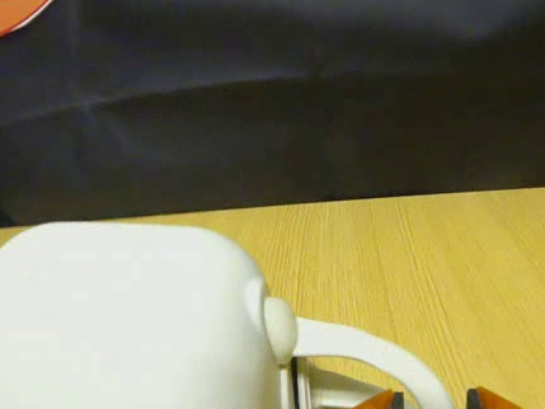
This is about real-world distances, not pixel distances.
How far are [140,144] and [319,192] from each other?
244mm

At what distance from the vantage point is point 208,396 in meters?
0.125

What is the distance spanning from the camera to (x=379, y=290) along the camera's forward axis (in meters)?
0.343

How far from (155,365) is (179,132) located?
392mm

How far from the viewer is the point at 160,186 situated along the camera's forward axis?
20.52 inches

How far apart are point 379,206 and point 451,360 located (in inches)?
10.24

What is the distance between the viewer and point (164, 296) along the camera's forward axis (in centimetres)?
15.6

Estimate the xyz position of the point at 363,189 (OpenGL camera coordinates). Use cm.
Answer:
(11.5, 2.1, -49.8)

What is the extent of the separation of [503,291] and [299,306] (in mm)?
184

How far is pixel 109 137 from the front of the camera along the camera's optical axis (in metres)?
0.495

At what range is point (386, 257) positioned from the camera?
0.384m

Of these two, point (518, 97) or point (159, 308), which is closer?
point (159, 308)

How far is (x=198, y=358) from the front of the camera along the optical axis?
0.134 metres

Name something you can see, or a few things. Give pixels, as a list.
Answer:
- small white hard-shell suitcase (90,360)

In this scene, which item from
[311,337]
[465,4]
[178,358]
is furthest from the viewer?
[465,4]

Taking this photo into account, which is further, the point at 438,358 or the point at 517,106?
the point at 517,106

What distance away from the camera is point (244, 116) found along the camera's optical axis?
0.465 meters

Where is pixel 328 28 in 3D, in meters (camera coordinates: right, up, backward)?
(0.044, 0.217, -0.405)
